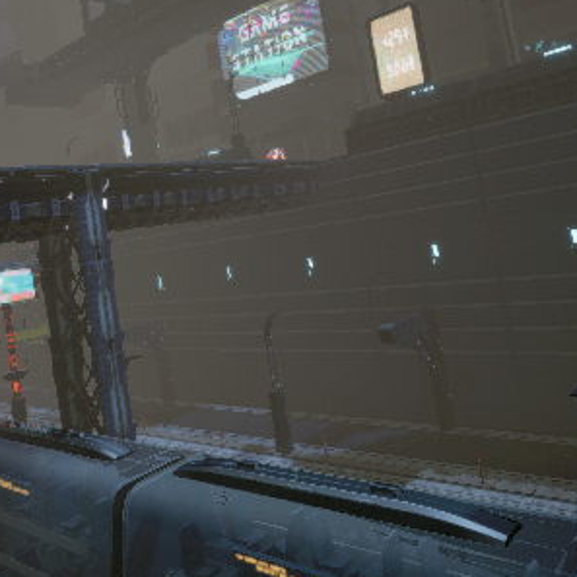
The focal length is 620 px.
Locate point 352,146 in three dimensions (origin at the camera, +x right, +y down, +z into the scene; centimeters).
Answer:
(294, -671, 2839)

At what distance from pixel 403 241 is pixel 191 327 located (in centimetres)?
1490

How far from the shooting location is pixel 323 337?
102 ft

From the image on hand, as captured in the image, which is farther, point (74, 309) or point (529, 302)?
point (529, 302)

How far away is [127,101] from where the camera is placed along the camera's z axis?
42048mm

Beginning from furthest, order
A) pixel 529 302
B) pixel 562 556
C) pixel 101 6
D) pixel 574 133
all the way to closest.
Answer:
pixel 101 6
pixel 529 302
pixel 574 133
pixel 562 556

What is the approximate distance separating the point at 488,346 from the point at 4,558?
18224 mm

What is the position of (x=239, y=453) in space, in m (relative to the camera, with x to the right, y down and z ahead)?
(-2.17, 6.77, 28.19)

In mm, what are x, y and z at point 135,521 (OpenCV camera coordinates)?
(-2933, 4249, 12538)

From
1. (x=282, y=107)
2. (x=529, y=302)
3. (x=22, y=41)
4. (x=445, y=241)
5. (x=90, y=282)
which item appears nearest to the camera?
(x=90, y=282)

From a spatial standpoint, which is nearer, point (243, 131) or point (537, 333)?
point (537, 333)

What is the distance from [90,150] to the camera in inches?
2605

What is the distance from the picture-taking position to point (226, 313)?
3524 cm

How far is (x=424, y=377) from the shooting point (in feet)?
92.4

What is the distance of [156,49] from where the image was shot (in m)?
40.3

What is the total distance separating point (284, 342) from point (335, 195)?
826 centimetres

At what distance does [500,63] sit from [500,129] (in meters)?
4.29

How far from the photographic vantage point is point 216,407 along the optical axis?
3615 centimetres

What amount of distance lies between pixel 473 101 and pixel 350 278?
9.74 m

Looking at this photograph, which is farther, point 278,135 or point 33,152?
point 33,152

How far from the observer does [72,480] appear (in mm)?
17032

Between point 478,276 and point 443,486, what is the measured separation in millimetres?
8271

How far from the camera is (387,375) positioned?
2933 cm
